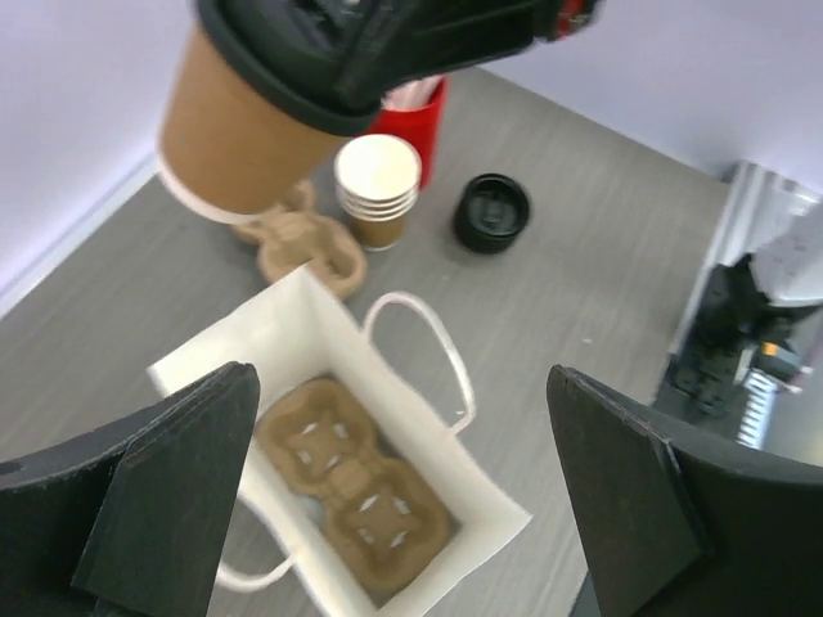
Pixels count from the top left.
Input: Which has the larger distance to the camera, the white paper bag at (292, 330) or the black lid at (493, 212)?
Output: Looking at the white paper bag at (292, 330) and the black lid at (493, 212), the one further back is the black lid.
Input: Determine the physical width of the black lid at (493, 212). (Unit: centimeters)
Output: The true width of the black lid at (493, 212) is 8.4 cm.
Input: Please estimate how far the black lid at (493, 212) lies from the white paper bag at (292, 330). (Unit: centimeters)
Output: The estimated distance from the white paper bag at (292, 330) to the black lid at (493, 212) is 33.0 cm.
